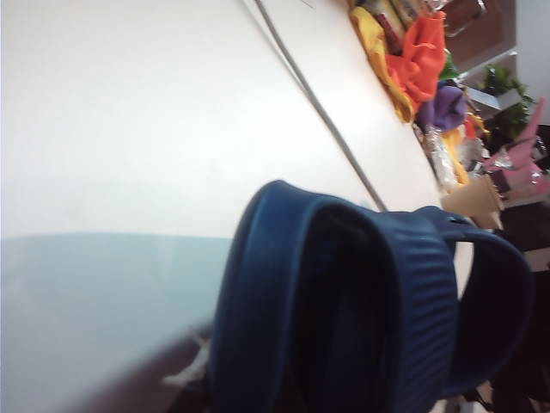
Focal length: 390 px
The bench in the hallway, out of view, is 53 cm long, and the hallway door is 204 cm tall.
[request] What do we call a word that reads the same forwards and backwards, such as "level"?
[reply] A word that reads the same in both directions is called a palindrome.
[request] If I'm looking through this camera, how far away is the spot at (344,319) (cm)?
[reply] 11.1 cm
[request] Give me the depth of the point at (406,363). Give it in cm.
[reply] 10.7 cm
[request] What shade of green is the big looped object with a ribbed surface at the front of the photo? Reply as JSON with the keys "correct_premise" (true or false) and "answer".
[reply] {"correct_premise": false, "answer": "The looped, ribbed object is dark blue, not green."}
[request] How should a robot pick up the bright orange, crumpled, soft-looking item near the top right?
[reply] Pinch a raised fold gently and lift it slowly so that it doesn't drag neighbouring items along.
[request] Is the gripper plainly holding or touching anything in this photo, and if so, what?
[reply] It isn't clear, as the looped shape up close could be part of the gripper or something it is touching.
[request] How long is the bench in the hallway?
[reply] 53 cm
